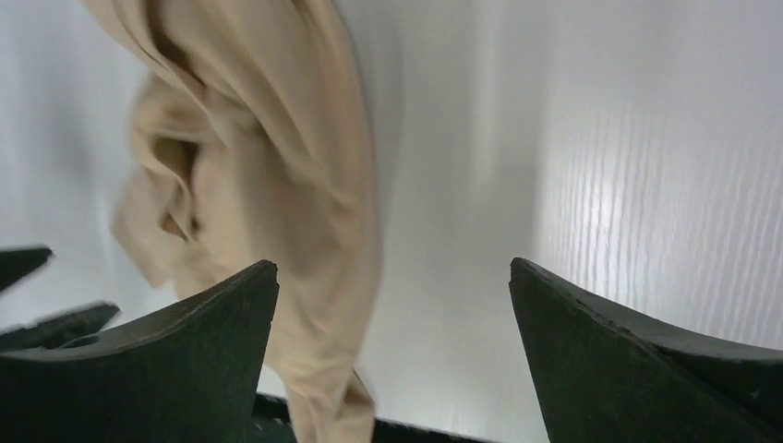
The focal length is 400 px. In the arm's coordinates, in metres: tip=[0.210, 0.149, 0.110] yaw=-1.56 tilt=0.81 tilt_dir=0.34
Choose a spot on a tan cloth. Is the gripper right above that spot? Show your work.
Tan cloth: at (251, 186)
Spot straight below the gripper: (444, 231)
Error right in the picture ≈ -0.084 m
Error up in the picture ≈ 0.029 m
Picture right, in the arm's axes = (cos(yaw), sin(yaw)) = (cos(-1.56), sin(-1.56)) = (0.011, -1.000)
Picture up, in the arm's axes = (-sin(yaw), cos(yaw)) = (1.000, 0.011)
Move = error right * picture right + error up * picture up = -0.084 * (0.011, -1.000) + 0.029 * (1.000, 0.011) = (0.028, 0.084) m
Goal = tip + move = (0.210, 0.149) + (0.028, 0.084) = (0.238, 0.233) m
Length of the move = sqrt(0.028^2 + 0.084^2) = 0.089 m
Lined up (within 0.02 m)? 0.089 >= 0.02, so no
